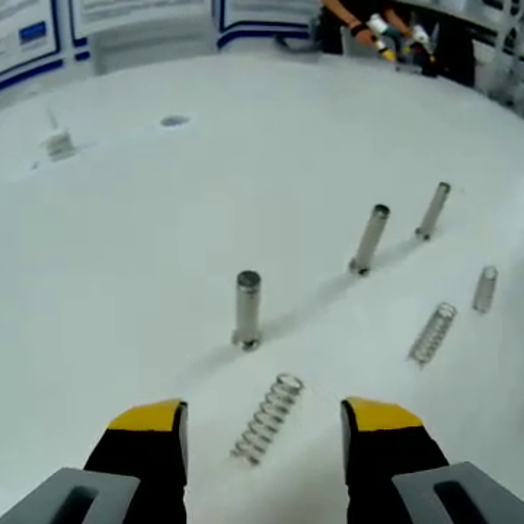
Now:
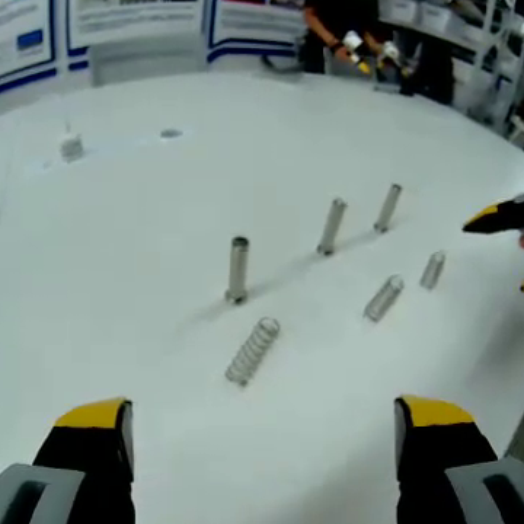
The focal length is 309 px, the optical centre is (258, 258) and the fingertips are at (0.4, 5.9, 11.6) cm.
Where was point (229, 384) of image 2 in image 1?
[238, 461]
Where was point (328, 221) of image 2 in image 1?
[366, 234]
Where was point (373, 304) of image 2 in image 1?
[421, 343]
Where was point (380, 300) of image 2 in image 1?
[429, 336]
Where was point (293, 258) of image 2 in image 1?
[319, 281]
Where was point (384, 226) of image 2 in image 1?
[428, 232]
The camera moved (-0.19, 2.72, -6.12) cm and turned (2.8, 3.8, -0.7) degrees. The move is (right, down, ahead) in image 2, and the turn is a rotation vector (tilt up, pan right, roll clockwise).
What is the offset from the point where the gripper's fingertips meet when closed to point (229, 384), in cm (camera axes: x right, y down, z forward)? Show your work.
In image 1: (238, 461)
Lens distortion: too large to triangulate
Depth by eye ~ 18.8 cm
Right of the camera ~ -1.9 cm
Down from the camera ~ 8.2 cm
Offset = (right, down, depth) - fingertips = (-1.9, 8.2, 18.8) - (0.4, 5.9, 11.6) = (-2.3, 2.3, 7.2) cm
If I closed now, would that point be between the fingertips? no
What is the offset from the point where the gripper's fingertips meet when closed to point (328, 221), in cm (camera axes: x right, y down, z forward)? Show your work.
In image 1: (366, 234)
Lens distortion: small
Corrected for the turn = (366, 234) rotated by (-2.8, -3.8, 0.7) degrees = (343, 251)
Shift in y = 251 - 221 = 30 px
Pixels from centre = 251 - 258 = -7 px
Depth = (focal length * move down - pixels from centre * move ahead) / shift = (309 * 2.72 - (-7) * (-6.12)) / 30 = (840.48 - 42.84) / 30 = 797.64 / 30 = 26.6 cm
Right of the camera ~ 6.2 cm
Down from the camera ~ -3.2 cm
Offset = (right, down, depth) - fingertips = (6.2, -3.2, 26.6) - (0.4, 5.9, 11.6) = (5.8, -9.1, 15.0) cm
If I closed now, would that point be between the fingertips? no
